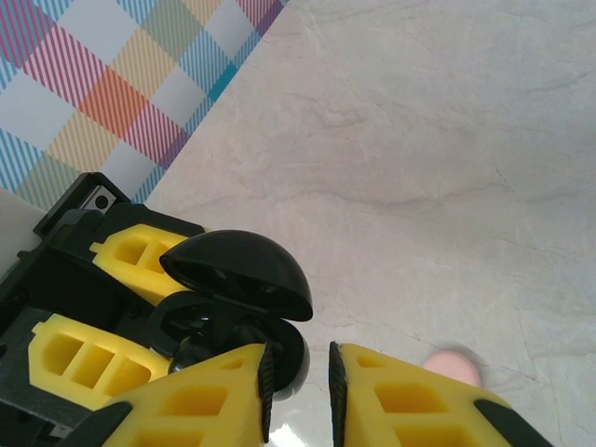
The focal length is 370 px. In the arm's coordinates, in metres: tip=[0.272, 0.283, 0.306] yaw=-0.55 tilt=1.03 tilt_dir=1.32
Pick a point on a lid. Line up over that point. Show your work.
Lid: pixel (238, 265)
Spot straight below the gripper: (307, 365)
Gap right in the picture ≈ -0.010 m
Gap up in the picture ≈ 0.023 m
Picture right, in the arm's axes = (cos(yaw), sin(yaw)) = (cos(-0.55), sin(-0.55)) = (0.853, -0.523)
Picture up, in the arm's axes = (-sin(yaw), cos(yaw)) = (0.523, 0.853)
Move = gap right * picture right + gap up * picture up = -0.010 * (0.853, -0.523) + 0.023 * (0.523, 0.853) = (0.003, 0.025) m
Target = tip + move = (0.272, 0.283) + (0.003, 0.025) = (0.275, 0.308) m
Length of the move = sqrt(0.003^2 + 0.025^2) = 0.025 m
Lined up before the move (within 0.02 m)? 0.025 >= 0.02, so no
